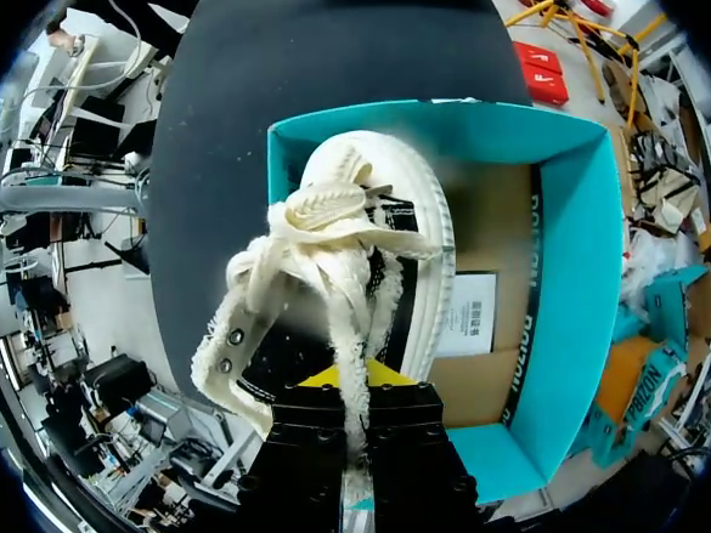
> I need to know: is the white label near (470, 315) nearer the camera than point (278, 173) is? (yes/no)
No
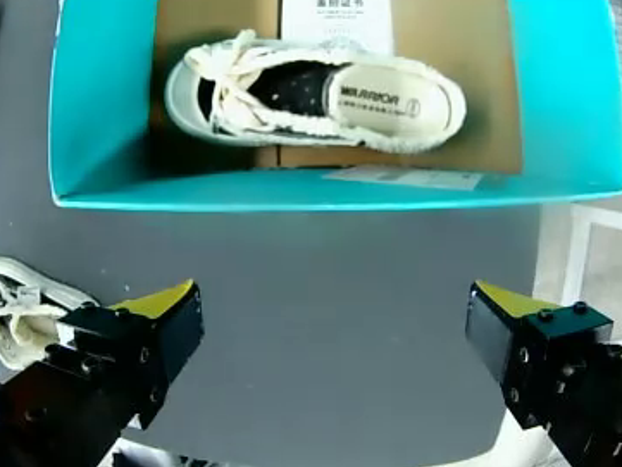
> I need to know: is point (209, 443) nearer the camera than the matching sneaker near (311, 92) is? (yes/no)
No
